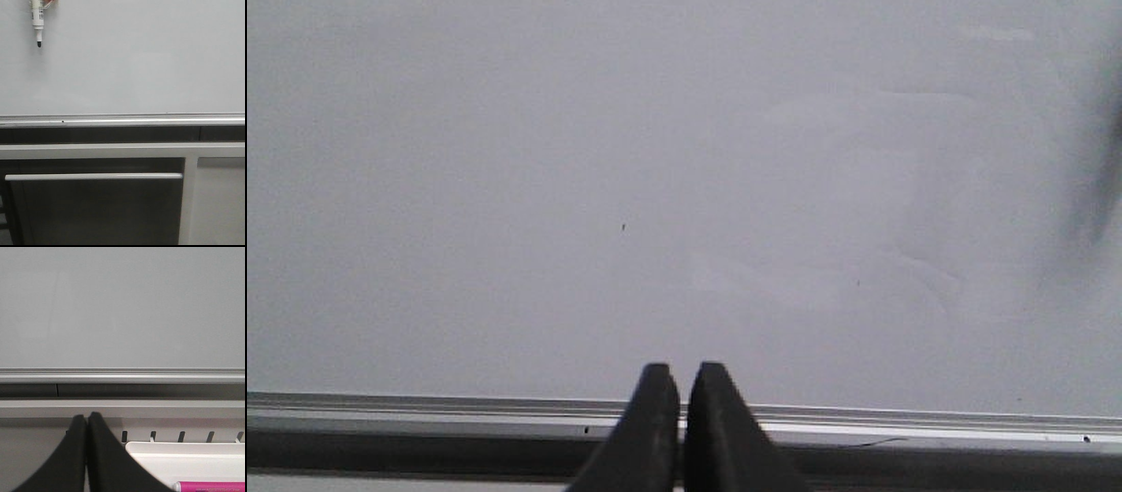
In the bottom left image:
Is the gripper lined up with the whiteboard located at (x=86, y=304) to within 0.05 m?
Yep.

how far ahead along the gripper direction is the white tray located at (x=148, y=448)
Approx. 0.197 m.

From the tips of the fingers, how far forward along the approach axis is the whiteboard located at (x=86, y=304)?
Approx. 0.167 m.

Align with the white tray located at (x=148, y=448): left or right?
Right.

